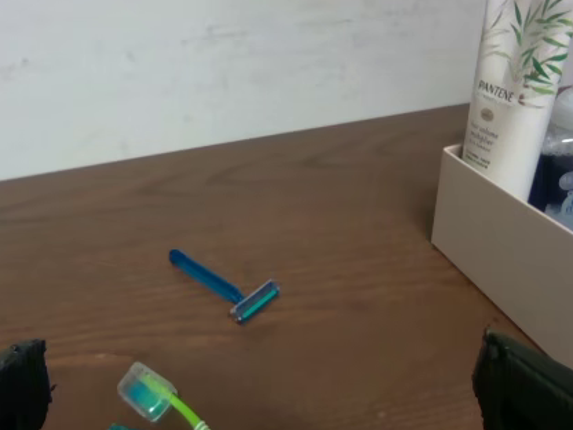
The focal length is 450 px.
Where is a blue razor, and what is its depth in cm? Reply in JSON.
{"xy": [247, 305], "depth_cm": 33.6}
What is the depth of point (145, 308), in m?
0.357
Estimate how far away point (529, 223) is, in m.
0.267
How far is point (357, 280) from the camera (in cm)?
36.2
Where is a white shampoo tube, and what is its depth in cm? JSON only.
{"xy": [532, 8], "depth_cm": 26.2}
